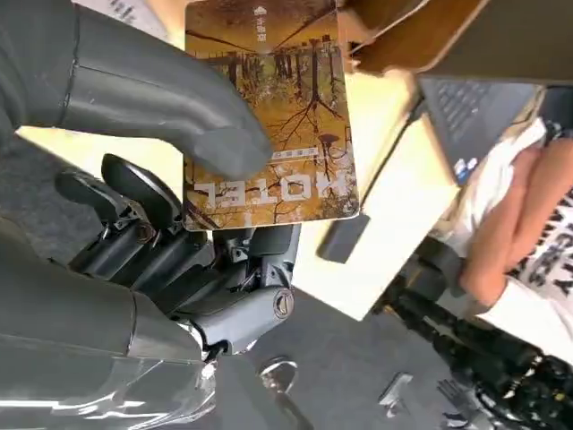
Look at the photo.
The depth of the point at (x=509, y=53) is 36 centimeters.
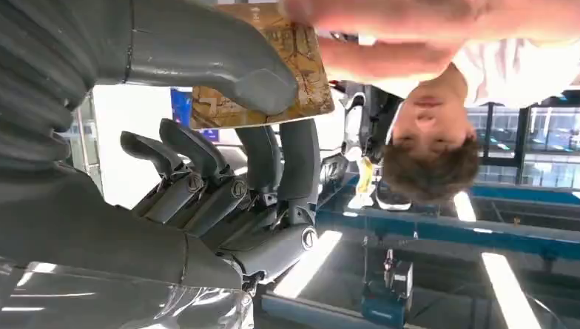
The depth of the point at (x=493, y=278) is 250 centimeters.
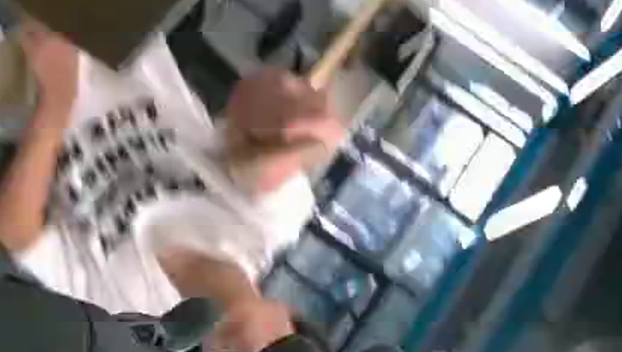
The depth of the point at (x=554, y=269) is 398 centimeters.
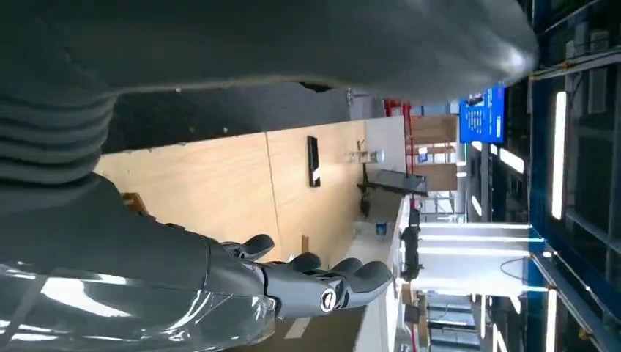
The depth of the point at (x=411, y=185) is 159 centimeters.
